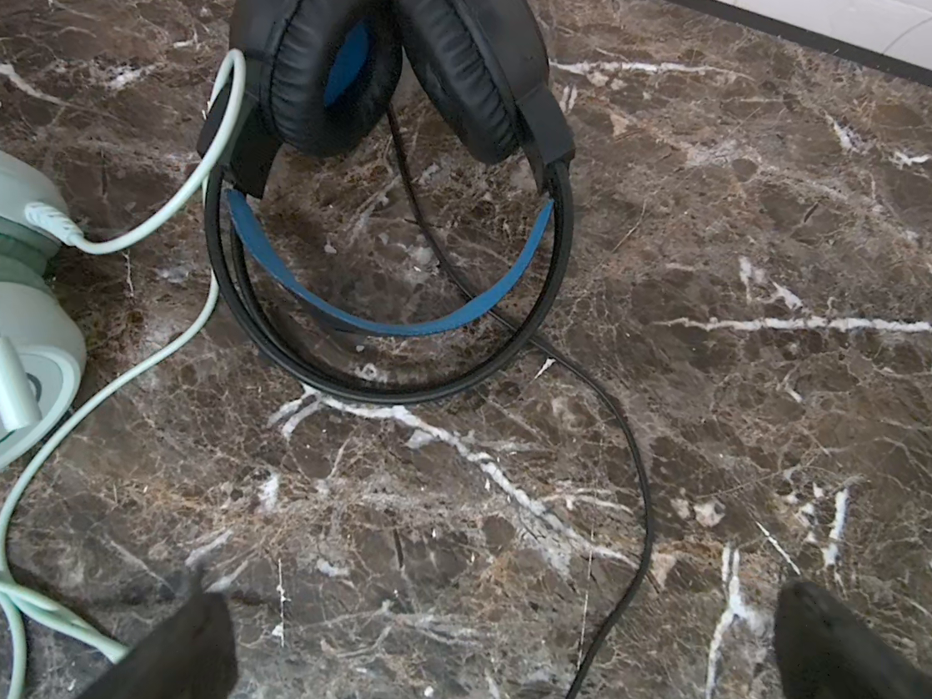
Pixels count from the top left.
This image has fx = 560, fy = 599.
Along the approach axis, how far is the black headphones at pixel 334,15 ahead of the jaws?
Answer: The along-axis distance from the fingertips to the black headphones at pixel 334,15 works out to 8 in.
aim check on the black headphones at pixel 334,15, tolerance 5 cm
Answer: no
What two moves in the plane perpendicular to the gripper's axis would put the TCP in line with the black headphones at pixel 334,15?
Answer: The in-plane displacement from the gripper axis to the black headphones at pixel 334,15 amounts to 3 in to the left and 3 in up.
